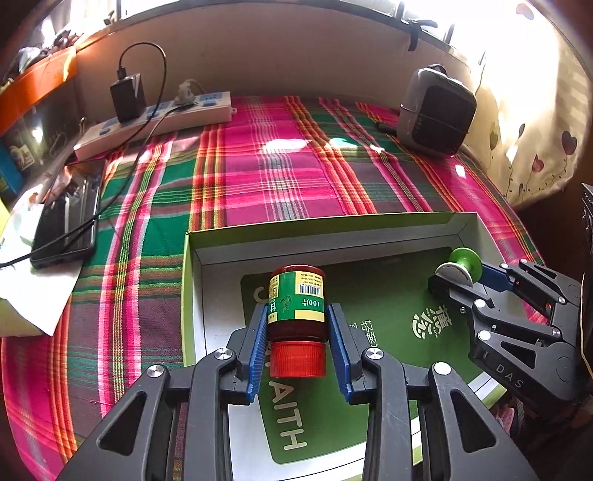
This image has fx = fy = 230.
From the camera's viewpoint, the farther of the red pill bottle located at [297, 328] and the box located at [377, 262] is the box.
